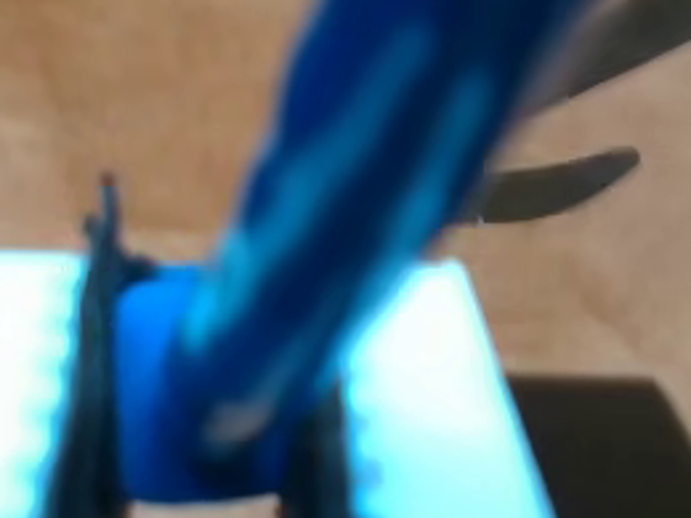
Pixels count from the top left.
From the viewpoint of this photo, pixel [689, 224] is 11.8 in away.
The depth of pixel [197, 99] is 11.4 in.
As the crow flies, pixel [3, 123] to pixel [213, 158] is 1.6 in.
